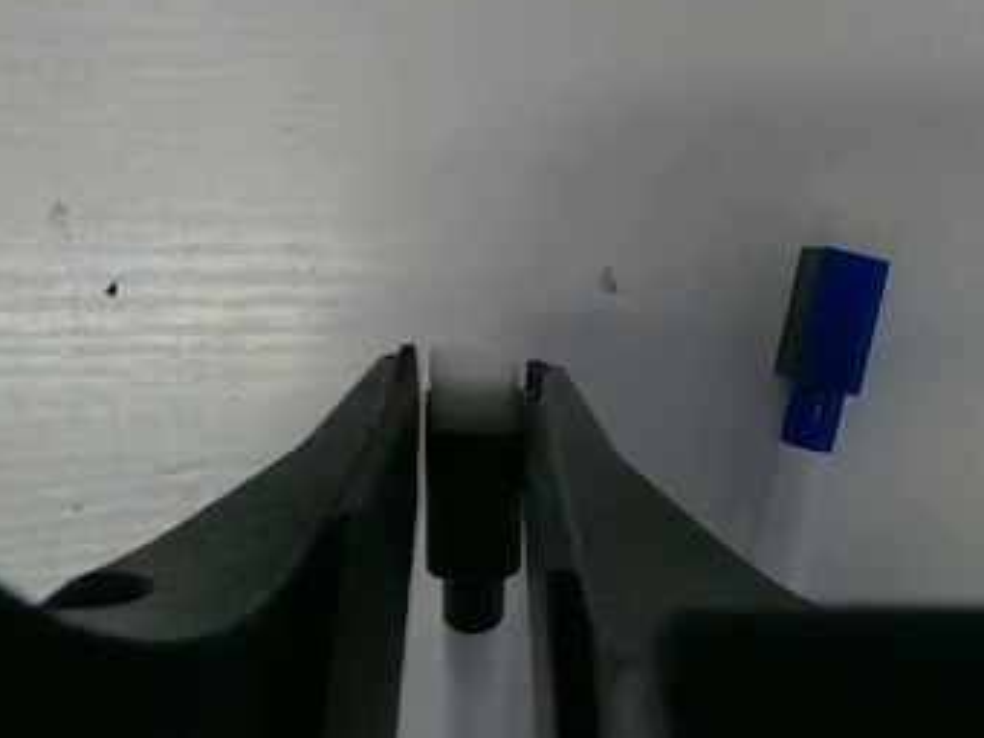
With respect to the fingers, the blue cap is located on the right.
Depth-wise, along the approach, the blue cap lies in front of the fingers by 1.2 inches.
